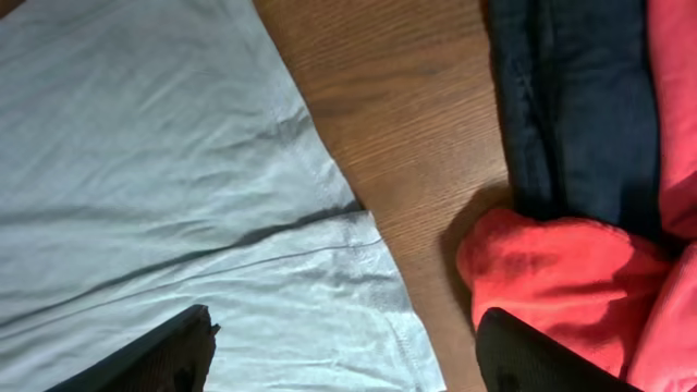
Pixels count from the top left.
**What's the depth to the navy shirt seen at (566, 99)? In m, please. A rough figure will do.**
0.17 metres

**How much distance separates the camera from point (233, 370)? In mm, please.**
268 millimetres

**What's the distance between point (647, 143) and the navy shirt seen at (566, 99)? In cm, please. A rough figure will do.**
5 centimetres

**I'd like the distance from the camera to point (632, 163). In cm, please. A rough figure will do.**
18 centimetres

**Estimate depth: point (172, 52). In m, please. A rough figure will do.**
0.20 metres

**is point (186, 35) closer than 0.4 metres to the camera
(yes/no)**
yes

